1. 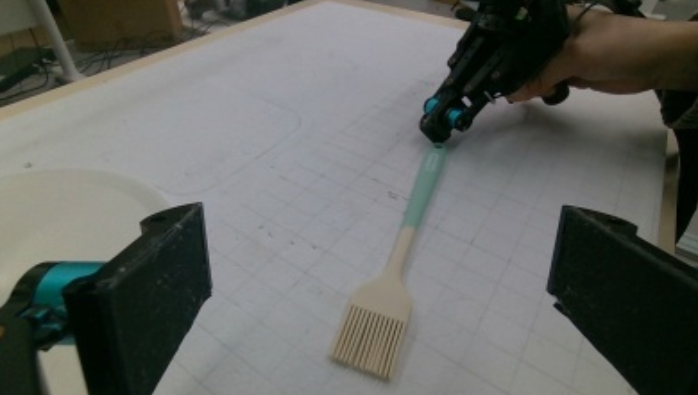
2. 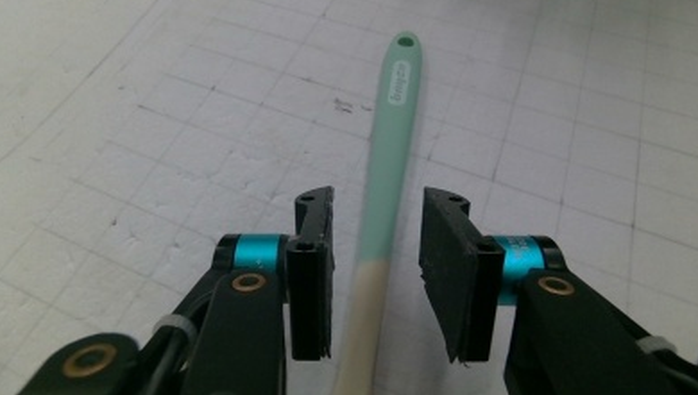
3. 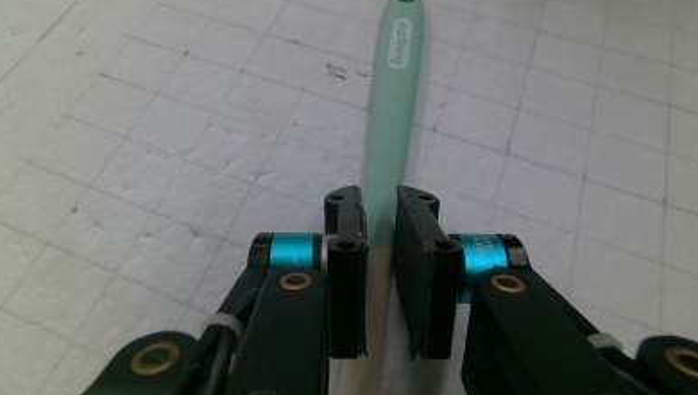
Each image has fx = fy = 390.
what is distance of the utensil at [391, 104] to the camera 129 mm.
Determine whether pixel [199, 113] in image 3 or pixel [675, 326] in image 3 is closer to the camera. Pixel [675, 326] in image 3.
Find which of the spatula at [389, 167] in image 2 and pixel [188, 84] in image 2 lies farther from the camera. Pixel [188, 84] in image 2.
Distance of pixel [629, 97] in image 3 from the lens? 136 mm.
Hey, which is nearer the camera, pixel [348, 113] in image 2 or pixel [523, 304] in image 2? Pixel [523, 304] in image 2.
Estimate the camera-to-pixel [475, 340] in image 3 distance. 70 mm.
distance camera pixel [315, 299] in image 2 72 mm.
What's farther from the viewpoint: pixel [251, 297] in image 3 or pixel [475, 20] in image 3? Pixel [475, 20] in image 3.
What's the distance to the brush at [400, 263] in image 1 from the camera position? 234 mm.
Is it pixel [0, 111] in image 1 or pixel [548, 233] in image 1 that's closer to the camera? Pixel [548, 233] in image 1.
